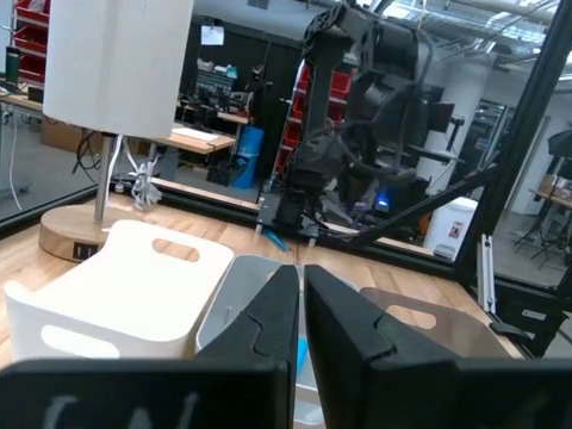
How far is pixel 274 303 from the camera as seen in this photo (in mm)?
79

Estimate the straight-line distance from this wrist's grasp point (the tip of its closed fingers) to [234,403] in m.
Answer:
0.077

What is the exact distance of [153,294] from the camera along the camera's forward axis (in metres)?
0.379

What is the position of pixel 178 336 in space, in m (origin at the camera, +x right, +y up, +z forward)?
(-0.075, -0.085, 0.262)

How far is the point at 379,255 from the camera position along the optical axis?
0.778 m

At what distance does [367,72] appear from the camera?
0.523 metres

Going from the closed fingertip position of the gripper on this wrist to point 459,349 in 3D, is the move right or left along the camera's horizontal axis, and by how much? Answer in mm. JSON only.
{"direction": "right", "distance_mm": 186}

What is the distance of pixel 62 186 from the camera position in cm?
276.2

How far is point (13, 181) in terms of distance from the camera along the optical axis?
2.578 m

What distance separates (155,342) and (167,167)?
2922 mm

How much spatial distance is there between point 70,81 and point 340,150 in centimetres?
36.1

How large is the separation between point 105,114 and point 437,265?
66.2 cm

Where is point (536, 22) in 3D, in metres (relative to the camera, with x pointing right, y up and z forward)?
(2.552, 1.959, 4.034)

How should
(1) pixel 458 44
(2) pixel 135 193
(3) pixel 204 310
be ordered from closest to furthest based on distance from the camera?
(3) pixel 204 310
(2) pixel 135 193
(1) pixel 458 44

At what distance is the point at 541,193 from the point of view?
3.380 m

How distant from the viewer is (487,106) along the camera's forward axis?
397.3 centimetres

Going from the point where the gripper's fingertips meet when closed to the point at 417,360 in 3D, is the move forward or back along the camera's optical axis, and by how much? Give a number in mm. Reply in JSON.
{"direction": "back", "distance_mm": 52}

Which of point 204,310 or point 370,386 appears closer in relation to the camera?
point 370,386

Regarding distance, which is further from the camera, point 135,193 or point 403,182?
point 135,193

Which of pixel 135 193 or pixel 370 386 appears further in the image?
pixel 135 193

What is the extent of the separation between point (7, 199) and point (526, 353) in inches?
108.85

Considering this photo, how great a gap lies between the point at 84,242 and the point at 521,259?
368.0cm

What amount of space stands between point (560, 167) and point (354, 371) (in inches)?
162.11

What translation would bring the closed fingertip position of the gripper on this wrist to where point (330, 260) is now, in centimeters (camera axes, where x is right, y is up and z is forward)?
(7.6, -6.5, 60.4)

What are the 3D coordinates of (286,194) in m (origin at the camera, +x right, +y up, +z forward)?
(0.000, 0.037, 0.749)

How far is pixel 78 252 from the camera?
46.3 centimetres

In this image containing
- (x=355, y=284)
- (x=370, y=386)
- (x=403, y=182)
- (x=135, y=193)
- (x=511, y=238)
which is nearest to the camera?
(x=370, y=386)
